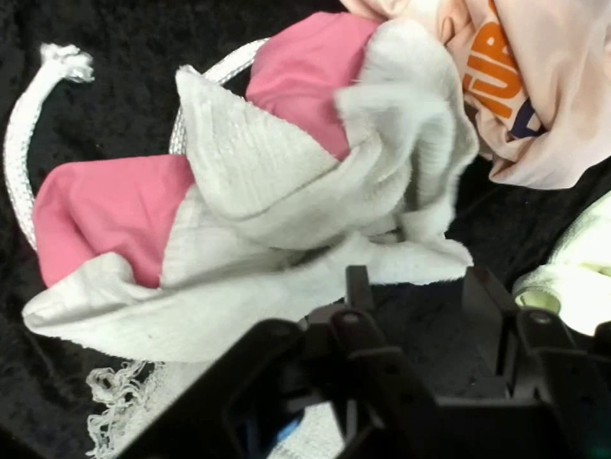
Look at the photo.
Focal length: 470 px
What is the true 3D distance from the pale grey-white cloth at [287, 185] to the pink cloth at [110, 197]? (Unit: cm)
Answer:
13
Range to the pink cloth at [110, 197]? (Unit: cm)
Answer:
31
How far back from the lens is point [284, 420]? (Unit: cm)
Answer:
12
Of the two, point [42, 157] and the pale grey-white cloth at [287, 185], which one is farther back?
Answer:
point [42, 157]
